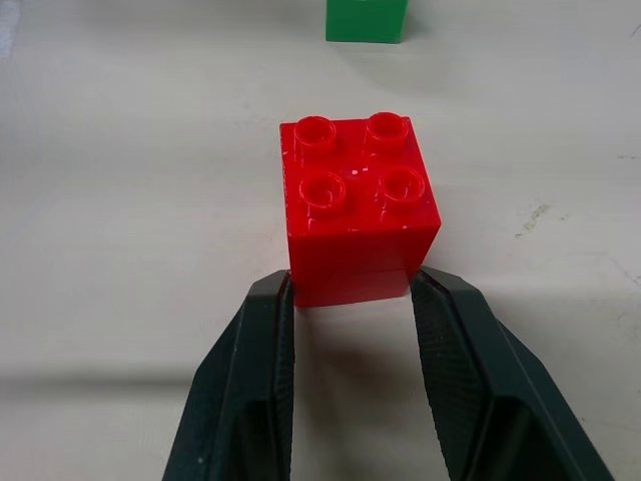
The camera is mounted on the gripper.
Looking through the camera, the small green plastic cube at pixel (355, 20) is about 6 inches away.
The small green plastic cube at pixel (355, 20) and the red cube at pixel (364, 220) are 4 inches apart.
Judging from the image, the red cube at pixel (364, 220) is about 2 inches long.
The camera is separated from the red cube at pixel (364, 220) by 3 inches.
